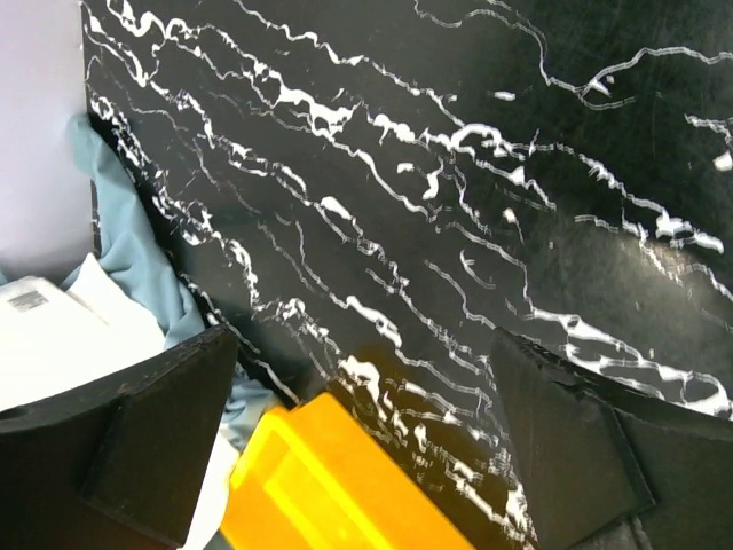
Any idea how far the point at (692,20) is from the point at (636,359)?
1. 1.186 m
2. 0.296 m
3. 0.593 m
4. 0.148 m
4
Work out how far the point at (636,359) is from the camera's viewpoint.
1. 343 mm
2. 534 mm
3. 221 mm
3
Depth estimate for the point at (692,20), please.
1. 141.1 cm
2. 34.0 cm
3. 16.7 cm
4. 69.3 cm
3
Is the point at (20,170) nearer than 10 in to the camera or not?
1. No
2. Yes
1
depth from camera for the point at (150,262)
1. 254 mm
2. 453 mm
2
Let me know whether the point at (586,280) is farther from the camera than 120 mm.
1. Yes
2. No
1
